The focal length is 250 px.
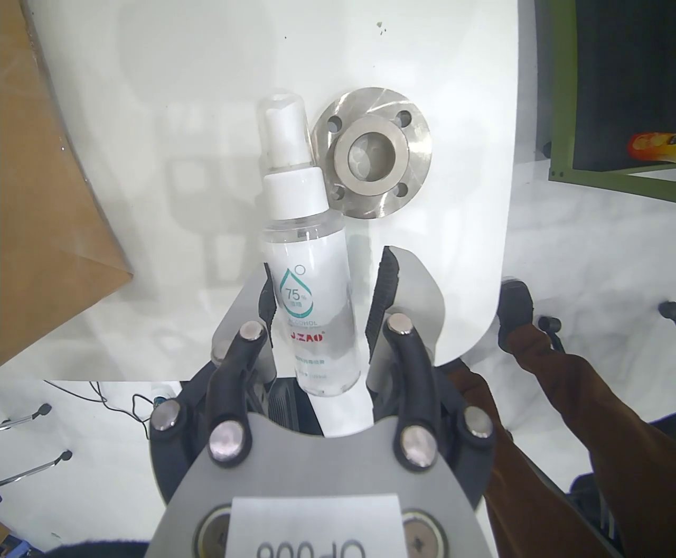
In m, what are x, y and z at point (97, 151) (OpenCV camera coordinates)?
(-0.127, -0.066, 0.133)

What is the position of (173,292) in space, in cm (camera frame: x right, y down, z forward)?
(-10.2, 1.5, 16.6)

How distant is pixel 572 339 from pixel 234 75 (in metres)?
1.215

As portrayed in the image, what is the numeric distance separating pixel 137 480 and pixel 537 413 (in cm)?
220.9

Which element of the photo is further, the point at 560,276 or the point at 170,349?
the point at 560,276

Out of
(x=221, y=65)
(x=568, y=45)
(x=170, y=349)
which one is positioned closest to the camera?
(x=221, y=65)

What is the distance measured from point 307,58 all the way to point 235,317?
11.4cm

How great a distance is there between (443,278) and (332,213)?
7.6cm

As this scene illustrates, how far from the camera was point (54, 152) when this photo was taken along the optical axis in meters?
0.123

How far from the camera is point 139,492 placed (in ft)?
4.982

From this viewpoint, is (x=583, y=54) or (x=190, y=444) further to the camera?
(x=583, y=54)

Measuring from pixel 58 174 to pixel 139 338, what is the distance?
119 mm

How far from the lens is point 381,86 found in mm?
108

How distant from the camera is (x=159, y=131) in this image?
0.414 feet

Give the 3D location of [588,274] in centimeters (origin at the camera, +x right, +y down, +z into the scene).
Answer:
(83.3, 1.3, 74.8)

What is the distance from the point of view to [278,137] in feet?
0.324

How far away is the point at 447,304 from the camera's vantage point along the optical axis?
14.8 cm

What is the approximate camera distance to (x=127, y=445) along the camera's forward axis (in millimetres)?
1310

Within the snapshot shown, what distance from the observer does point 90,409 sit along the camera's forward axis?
1.214 metres

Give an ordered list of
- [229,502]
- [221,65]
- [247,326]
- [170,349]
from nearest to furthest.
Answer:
[229,502], [247,326], [221,65], [170,349]

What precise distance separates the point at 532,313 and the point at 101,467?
241.9 centimetres

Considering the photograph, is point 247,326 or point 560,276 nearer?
point 247,326

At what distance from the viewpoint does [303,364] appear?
0.127 metres
